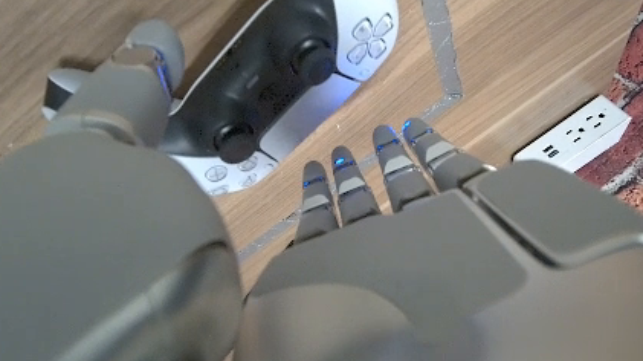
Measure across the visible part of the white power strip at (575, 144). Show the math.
True size: about 6.1 cm
Endpoints: (560, 122), (587, 161)
Size in pixels = sqrt((587 - 560)^2 + (161 - 122)^2) = 47 px
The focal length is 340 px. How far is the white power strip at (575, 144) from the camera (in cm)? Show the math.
Distance from the camera = focal length * true size / size in pixels = 340 * 6.1 / 47 = 44.1 cm
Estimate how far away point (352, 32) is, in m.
0.156
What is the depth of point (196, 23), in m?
0.170
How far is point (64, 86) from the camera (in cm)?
15.0
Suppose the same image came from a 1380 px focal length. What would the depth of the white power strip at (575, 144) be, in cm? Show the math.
Distance from the camera = focal length * true size / size in pixels = 1380 * 6.1 / 47 = 179.1 cm
